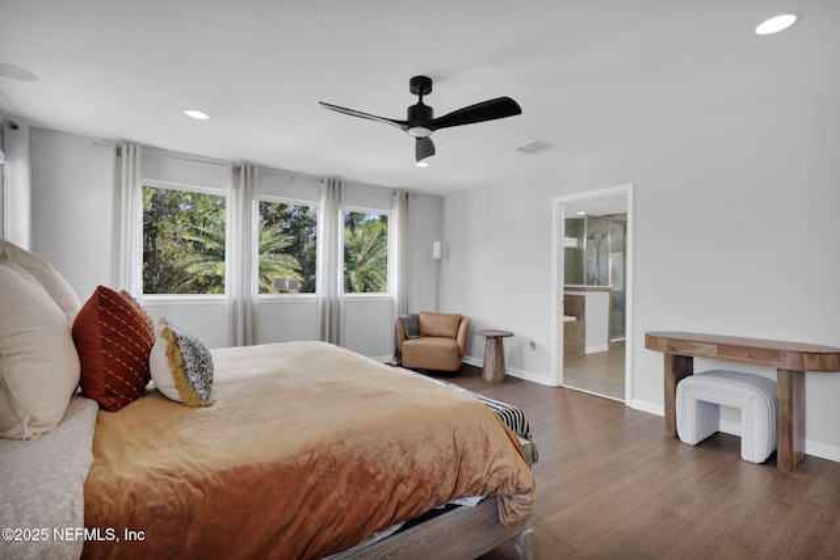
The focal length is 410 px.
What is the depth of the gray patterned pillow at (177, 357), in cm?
164.3
